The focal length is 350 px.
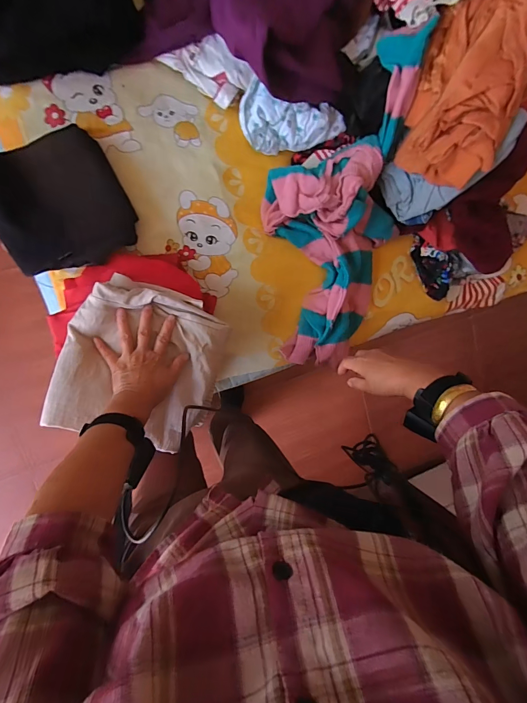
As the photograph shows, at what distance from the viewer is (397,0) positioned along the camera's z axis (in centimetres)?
59.6

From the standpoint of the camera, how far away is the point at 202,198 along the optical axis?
681 millimetres

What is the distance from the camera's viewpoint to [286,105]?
634 mm

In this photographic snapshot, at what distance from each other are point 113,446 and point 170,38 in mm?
674

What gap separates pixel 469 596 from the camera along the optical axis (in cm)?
21.8

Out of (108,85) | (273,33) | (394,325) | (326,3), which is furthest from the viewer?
(394,325)

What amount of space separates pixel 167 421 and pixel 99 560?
0.30 metres

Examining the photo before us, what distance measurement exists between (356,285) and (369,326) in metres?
0.12

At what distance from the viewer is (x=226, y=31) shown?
55.8 centimetres

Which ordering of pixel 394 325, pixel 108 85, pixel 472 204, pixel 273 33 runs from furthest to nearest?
pixel 394 325 → pixel 472 204 → pixel 108 85 → pixel 273 33

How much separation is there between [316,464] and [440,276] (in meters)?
0.84

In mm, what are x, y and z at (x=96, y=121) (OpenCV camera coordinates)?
(-293, -405, 615)

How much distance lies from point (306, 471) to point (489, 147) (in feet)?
3.76

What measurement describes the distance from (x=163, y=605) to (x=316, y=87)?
2.390 ft

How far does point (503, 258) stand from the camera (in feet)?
2.52

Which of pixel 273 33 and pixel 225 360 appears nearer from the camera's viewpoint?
pixel 273 33

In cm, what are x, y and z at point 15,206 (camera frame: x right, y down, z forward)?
(-39.0, -22.7, 55.0)

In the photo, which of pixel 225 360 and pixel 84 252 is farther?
pixel 225 360

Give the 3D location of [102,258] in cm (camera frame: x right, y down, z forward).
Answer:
(-28.0, -16.1, 60.9)

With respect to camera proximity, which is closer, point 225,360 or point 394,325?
point 225,360

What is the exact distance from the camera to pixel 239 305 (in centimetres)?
73.8

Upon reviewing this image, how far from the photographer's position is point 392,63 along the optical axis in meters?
0.60

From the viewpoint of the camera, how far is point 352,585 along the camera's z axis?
20.8cm
